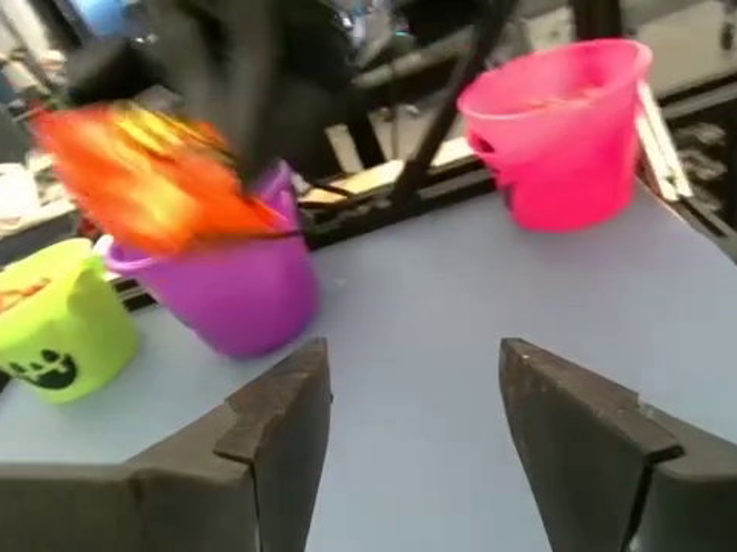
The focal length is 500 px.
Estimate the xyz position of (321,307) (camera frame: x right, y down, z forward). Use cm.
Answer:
(-4.4, 3.0, 46.7)

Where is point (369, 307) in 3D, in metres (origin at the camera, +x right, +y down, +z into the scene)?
(0.001, 0.028, 0.439)

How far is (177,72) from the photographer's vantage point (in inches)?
7.36

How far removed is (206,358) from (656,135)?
1.459 feet

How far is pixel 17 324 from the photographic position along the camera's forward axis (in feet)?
1.422

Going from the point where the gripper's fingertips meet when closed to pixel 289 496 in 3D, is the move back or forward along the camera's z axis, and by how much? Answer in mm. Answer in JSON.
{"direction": "back", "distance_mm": 38}

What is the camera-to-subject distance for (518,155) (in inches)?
15.28

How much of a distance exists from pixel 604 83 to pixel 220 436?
1.485 feet

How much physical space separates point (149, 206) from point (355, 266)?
37.0 centimetres

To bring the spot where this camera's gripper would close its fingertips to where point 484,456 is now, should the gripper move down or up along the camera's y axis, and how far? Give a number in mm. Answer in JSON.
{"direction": "down", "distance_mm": 83}

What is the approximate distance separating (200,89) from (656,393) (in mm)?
274

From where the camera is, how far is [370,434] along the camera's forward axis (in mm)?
325

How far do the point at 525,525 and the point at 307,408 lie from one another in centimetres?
21.2

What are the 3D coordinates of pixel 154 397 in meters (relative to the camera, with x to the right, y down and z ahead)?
(-0.194, 0.111, 0.451)

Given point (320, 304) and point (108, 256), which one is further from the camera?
point (320, 304)

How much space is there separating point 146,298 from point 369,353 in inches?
13.75

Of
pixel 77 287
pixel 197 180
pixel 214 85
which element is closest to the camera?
pixel 197 180

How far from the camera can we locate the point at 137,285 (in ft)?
2.095

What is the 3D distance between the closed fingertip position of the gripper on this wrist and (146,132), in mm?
105

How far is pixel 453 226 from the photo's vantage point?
49.5 centimetres

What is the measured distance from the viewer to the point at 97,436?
0.436 meters

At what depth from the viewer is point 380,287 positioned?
45.8 centimetres

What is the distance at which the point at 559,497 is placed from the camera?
0.081 m

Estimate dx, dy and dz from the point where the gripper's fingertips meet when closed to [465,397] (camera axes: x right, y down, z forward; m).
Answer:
(0.051, 0.059, 0.211)

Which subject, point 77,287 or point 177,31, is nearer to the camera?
point 177,31

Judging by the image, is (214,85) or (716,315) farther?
(716,315)

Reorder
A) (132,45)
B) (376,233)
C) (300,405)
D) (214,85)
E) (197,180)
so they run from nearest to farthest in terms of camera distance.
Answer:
(300,405) → (197,180) → (214,85) → (132,45) → (376,233)
